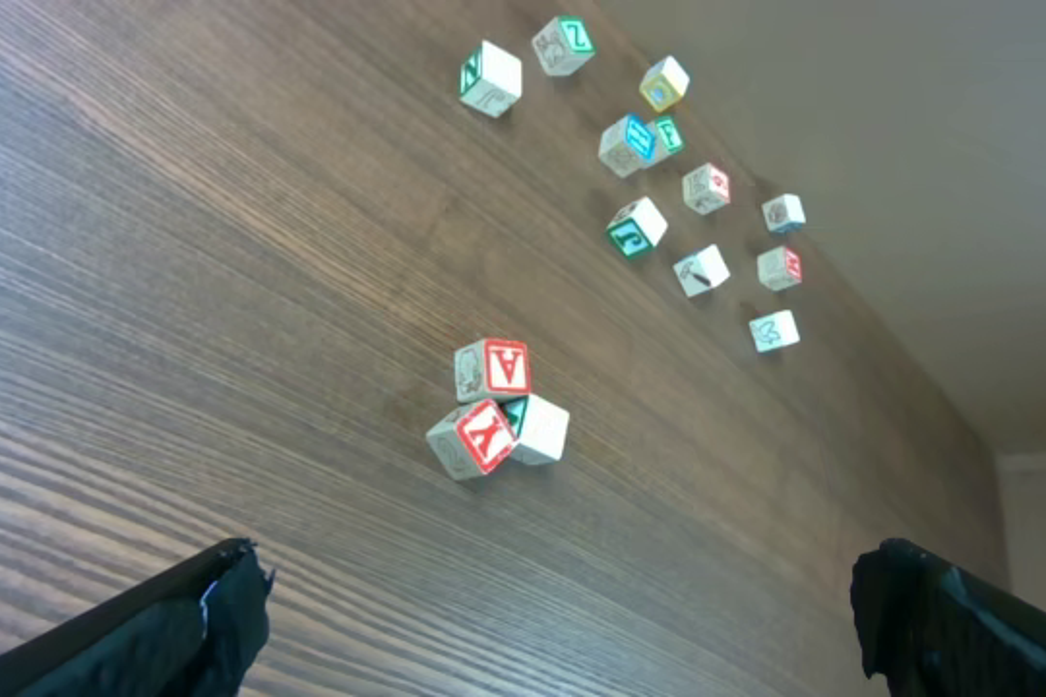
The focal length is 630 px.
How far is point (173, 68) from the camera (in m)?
0.293
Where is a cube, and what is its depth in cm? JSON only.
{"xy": [489, 80], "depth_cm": 39.1}
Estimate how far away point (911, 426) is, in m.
0.763
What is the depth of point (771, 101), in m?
0.583
